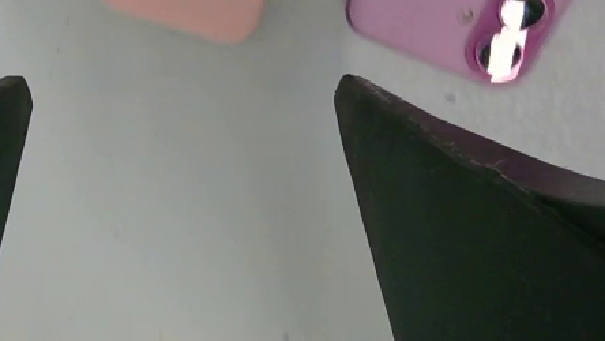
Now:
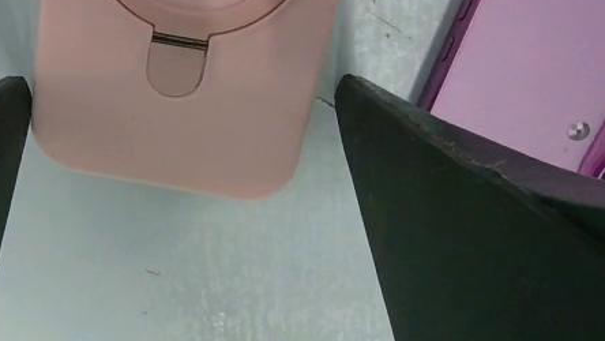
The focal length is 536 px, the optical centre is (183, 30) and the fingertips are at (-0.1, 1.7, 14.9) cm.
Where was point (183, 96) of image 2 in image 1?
out of view
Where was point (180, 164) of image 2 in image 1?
[181, 13]
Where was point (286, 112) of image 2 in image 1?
out of view
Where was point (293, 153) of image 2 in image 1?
[255, 11]
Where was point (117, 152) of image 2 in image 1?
out of view
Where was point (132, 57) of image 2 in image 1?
out of view
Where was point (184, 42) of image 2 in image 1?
out of view
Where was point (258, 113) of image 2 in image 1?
out of view
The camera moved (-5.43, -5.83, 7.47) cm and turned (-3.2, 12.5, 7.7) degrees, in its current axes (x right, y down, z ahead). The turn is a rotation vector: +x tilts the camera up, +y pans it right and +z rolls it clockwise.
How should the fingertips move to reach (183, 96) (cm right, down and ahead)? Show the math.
Match in image 1: out of view, so can't triangulate
Estimated depth ≈ 15.0 cm
Right of the camera = (x - centre x) * depth / focal length = (183 - 183) * 15.0 / 536 = 0.0 cm
Down from the camera = (y - centre y) * depth / focal length = (96 - 30) * 15.0 / 536 = 1.8 cm
Offset = (right, down, depth) - fingertips = (0.0, 1.8, 15.0) - (-0.1, 1.7, 14.9) = (0.1, 0.1, 0.1) cm
If I closed now, would that point be between the fingertips? yes
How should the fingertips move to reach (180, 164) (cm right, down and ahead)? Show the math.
Match in image 1: (181, 13)
Lens distortion: small
Without the rotation = (181, 13) rotated by (3.2, -12.5, -7.7) degrees = (58, -9)
Disparity in y = -9 - 164 = -173 px
Pixels from centre = -9 - 30 = -39 px
Depth = (focal length * move down - pixels from centre * move ahead) / disparity = (536 * (-5.83) - (-39) * 7.47) / (-173) = (-3124.88 - (-291.33)) / (-173) = -2833.55 / (-173) = 16.4 cm
Right of the camera = (x - centre x) * depth / focal length = (180 - 183) * 16.4 / 536 = -0.1 cm
Down from the camera = (y - centre y) * depth / focal length = (164 - 30) * 16.4 / 536 = 4.1 cm
Offset = (right, down, depth) - fingertips = (-0.1, 4.1, 16.4) - (-0.1, 1.7, 14.9) = (0.0, 2.4, 1.5) cm
If I closed now, would that point be between the fingertips? no
